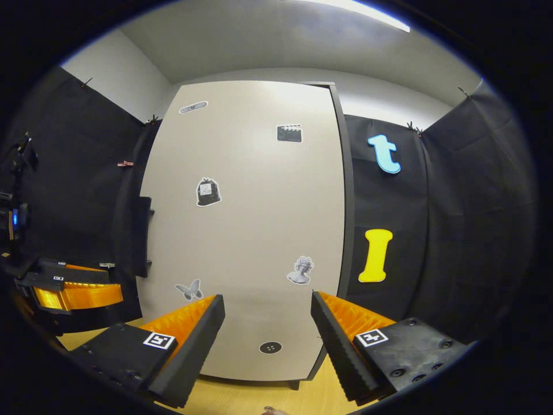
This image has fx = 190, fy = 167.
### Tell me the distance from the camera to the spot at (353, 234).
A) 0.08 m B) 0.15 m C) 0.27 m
C

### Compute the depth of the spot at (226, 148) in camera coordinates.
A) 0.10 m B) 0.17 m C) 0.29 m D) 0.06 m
C

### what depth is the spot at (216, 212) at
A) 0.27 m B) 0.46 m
A

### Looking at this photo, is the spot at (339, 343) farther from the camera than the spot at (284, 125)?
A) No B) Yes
A

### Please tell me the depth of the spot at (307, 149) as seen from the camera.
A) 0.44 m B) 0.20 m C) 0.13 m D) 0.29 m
D

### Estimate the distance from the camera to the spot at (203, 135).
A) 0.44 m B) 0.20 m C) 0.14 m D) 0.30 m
D

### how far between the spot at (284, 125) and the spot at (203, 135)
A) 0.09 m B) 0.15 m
B

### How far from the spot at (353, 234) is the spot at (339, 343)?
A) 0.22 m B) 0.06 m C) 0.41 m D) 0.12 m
A

